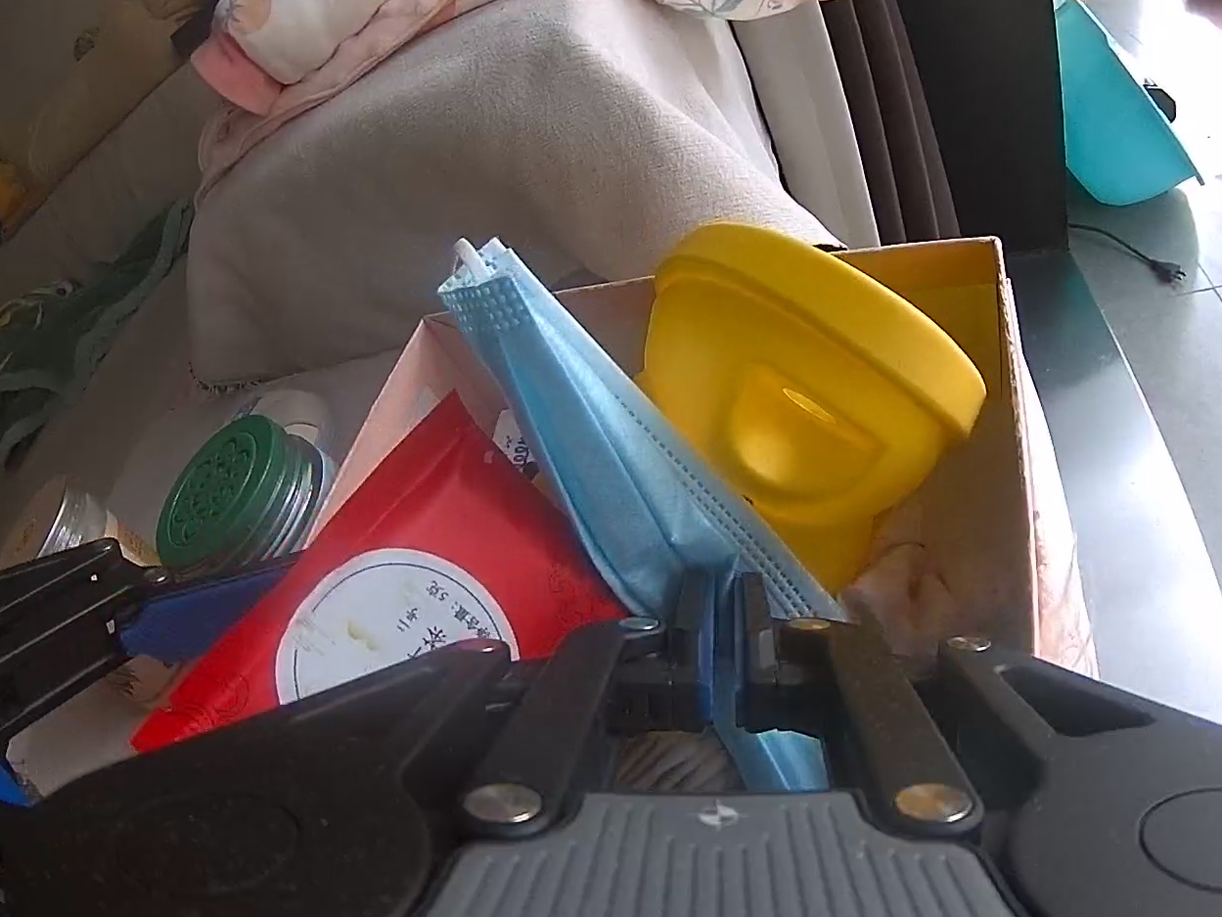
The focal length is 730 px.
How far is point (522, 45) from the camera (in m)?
0.243
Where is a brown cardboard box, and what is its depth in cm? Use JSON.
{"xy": [983, 515], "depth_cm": 14.1}
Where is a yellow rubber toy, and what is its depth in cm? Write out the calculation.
Location: (815, 387)
Endpoints: (660, 267), (916, 486)
Size in pixels = √((916 - 660)² + (486 - 267)²) = 337 px
Real size ≈ 7.0 cm
Depth = focal length · real size / size in pixels = 730 · 7.0 / 337 = 15.2 cm
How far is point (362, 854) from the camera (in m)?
0.046
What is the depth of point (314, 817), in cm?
4.9
